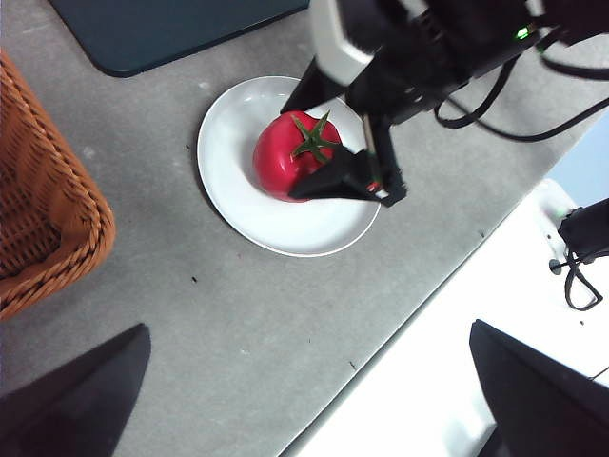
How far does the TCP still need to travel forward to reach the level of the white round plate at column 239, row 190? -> 27.9 centimetres.
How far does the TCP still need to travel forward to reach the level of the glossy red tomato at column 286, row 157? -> 24.7 centimetres.
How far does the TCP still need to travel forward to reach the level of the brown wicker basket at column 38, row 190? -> 20.2 centimetres.
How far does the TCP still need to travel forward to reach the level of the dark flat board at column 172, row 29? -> 36.0 centimetres.
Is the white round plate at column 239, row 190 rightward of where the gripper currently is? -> No.
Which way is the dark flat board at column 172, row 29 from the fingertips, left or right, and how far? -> Left 13.7 centimetres.
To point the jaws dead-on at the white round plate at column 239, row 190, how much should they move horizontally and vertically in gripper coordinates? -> Left 6.8 centimetres, then down 3.5 centimetres.
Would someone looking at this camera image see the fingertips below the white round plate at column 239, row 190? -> Yes.
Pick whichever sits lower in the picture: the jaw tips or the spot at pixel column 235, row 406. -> The spot at pixel column 235, row 406.
